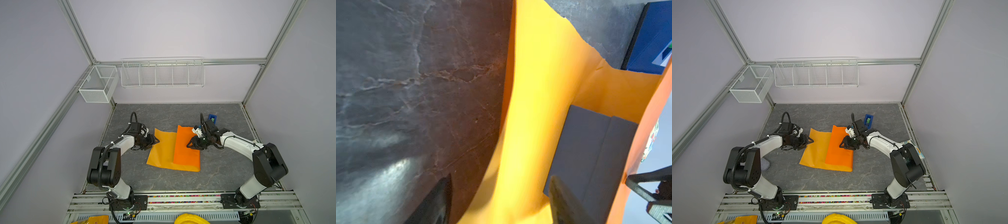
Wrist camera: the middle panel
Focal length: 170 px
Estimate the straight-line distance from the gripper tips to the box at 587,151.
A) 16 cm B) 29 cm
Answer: A
